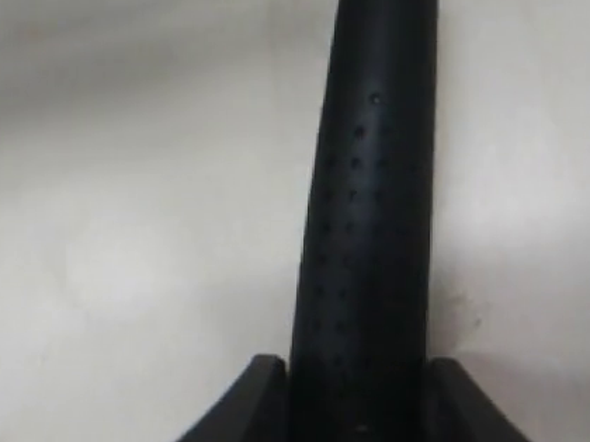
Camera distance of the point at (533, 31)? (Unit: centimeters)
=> 12.6 centimeters
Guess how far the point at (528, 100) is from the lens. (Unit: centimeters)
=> 12.6 centimeters
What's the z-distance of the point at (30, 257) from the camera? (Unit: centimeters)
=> 14.7 centimeters
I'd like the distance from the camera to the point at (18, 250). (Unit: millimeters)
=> 148 millimeters
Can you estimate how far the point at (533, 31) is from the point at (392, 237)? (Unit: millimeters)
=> 49 millimeters
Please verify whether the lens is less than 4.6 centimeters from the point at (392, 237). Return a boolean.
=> false
